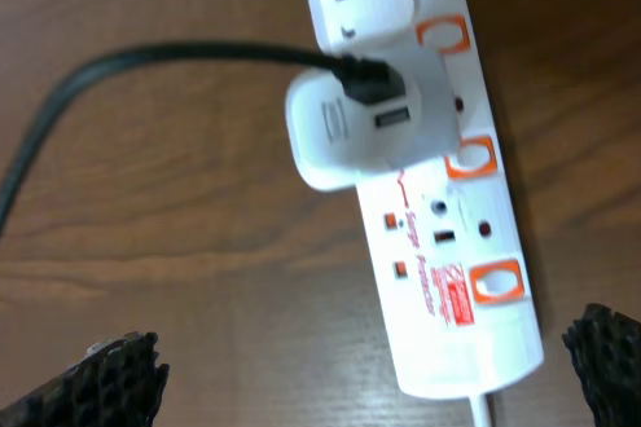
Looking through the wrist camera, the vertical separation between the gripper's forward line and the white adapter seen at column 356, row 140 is twenty-six millimetres up.
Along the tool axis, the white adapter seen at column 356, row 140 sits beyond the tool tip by eighty-four millimetres.
